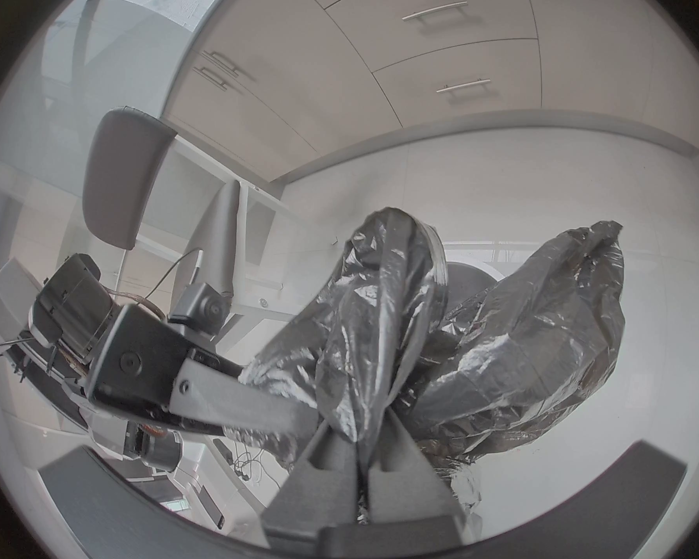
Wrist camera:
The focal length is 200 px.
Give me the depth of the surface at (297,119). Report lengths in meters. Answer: Approximately 0.618 meters
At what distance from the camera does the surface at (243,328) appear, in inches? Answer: Approximately 12.4 inches
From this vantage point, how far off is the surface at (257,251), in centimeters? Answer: Approximately 104.5 centimeters
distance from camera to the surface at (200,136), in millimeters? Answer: Approximately 684 millimeters
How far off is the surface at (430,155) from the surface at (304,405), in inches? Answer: Approximately 31.7 inches
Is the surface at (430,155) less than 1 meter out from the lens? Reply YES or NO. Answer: YES
